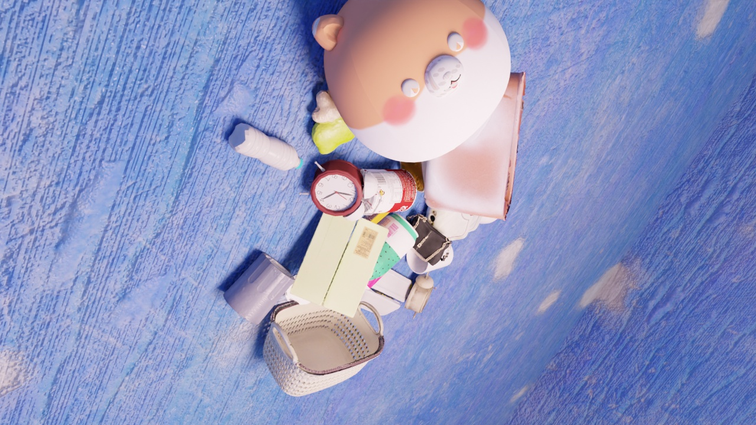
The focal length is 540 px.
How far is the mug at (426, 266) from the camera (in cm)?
131.5
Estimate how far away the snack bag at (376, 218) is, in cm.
113.4
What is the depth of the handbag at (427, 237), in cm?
122.7
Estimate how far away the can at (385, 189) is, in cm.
104.7
